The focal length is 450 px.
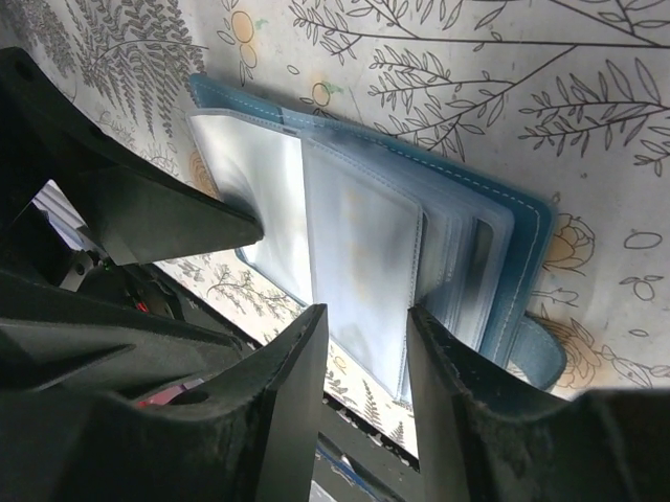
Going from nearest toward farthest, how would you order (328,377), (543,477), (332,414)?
(543,477) < (328,377) < (332,414)

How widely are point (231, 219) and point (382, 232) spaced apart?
0.311 ft

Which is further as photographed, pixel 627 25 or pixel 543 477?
pixel 627 25

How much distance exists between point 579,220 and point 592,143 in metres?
0.020

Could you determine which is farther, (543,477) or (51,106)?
(51,106)

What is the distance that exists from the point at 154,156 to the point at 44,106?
9.6 centimetres

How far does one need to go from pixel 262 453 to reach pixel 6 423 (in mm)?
35

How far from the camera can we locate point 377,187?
0.136 m

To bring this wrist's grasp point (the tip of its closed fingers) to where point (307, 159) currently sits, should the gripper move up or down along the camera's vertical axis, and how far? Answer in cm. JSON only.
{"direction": "up", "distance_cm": 5.2}

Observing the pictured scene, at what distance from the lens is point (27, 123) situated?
0.189 meters

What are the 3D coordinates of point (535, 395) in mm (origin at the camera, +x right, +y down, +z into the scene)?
(33, 24, 72)

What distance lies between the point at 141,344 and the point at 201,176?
12.4 cm

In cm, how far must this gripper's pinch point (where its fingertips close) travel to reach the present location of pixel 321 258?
3.8

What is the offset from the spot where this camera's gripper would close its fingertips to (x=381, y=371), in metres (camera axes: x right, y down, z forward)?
(0.009, 0.029, 0.033)

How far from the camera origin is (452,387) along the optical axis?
0.077 metres

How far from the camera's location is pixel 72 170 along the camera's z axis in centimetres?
20.1

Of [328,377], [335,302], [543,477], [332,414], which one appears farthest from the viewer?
[332,414]

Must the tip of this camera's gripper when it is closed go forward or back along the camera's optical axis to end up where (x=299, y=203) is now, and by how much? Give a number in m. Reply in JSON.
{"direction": "forward", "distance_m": 0.029}

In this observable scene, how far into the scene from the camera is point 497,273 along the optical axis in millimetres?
125

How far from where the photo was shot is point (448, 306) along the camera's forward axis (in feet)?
0.452

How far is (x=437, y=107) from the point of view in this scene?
12.6 cm

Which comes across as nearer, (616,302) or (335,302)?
(616,302)

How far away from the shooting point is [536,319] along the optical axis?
13.5 centimetres

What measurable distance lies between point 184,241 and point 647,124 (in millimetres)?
193

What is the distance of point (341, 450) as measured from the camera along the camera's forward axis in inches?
11.67

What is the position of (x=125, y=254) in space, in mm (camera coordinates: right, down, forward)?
(-103, 2, 231)

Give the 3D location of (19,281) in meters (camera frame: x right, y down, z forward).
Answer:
(-0.092, 0.009, 0.139)
